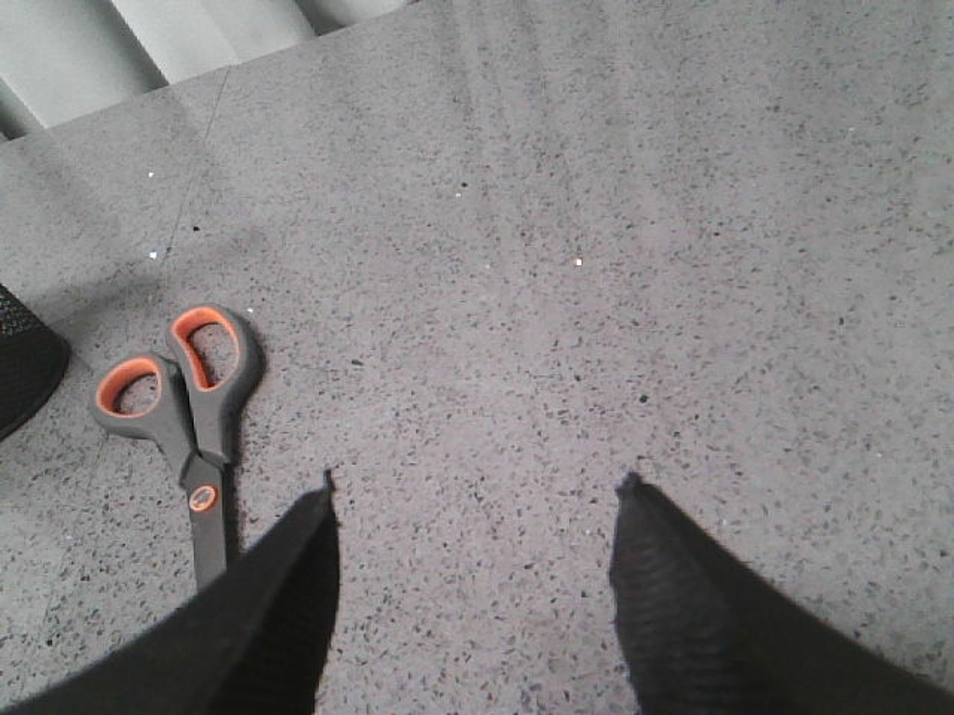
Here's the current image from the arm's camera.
How far laterally do the gripper fingers have to travel to be aligned with the scissors? Roughly is fine. Tell me briefly.

Probably 5 inches to the left.

What's the depth of the scissors in this frame? Roughly is fine. Tell me briefly.

Roughly 13 inches.

